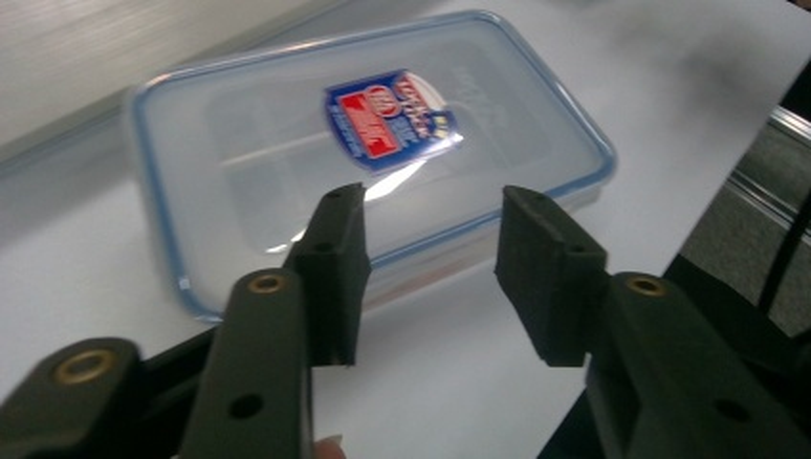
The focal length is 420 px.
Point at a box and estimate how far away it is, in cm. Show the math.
Position in the image: (364, 163)
Edges: (154, 210), (592, 122)
Span in the image = sqrt((592 - 154)^2 + (210 - 122)^2) = 447 px
True span: about 19.5 cm
Distance from the camera = focal length * true span / span in the image = 420 * 19.5 / 447 = 18.3 cm
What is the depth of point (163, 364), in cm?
6.9
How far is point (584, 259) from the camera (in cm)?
8.0
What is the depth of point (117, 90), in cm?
23.7
